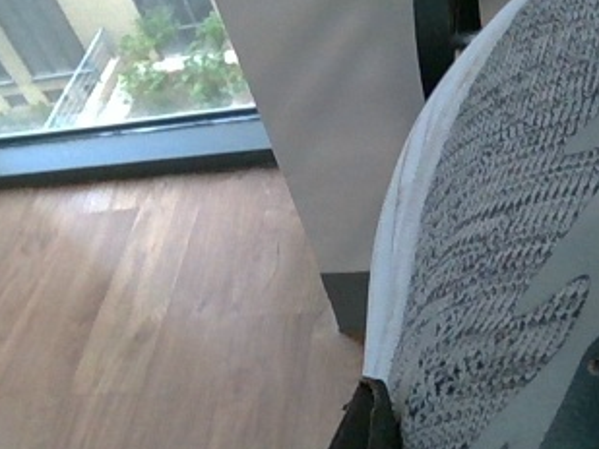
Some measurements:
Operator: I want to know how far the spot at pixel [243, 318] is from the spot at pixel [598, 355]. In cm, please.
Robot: approx. 104.3cm
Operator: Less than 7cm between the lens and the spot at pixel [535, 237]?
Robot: no
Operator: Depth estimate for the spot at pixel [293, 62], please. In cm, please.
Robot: approx. 64.1cm
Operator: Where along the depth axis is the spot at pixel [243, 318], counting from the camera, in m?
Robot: approx. 1.099m
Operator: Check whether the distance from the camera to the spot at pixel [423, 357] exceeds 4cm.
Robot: yes
